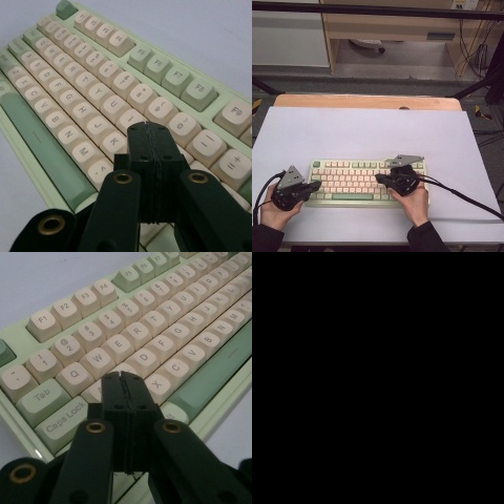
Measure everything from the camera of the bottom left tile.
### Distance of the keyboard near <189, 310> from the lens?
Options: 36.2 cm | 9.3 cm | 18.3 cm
18.3 cm

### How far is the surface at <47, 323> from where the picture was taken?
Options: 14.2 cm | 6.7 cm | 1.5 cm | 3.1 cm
14.2 cm

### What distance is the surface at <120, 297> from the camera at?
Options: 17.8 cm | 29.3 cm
17.8 cm

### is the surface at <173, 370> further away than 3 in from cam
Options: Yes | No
Yes

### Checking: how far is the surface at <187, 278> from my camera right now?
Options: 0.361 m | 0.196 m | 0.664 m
0.196 m

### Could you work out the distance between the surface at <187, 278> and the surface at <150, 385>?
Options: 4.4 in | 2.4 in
4.4 in

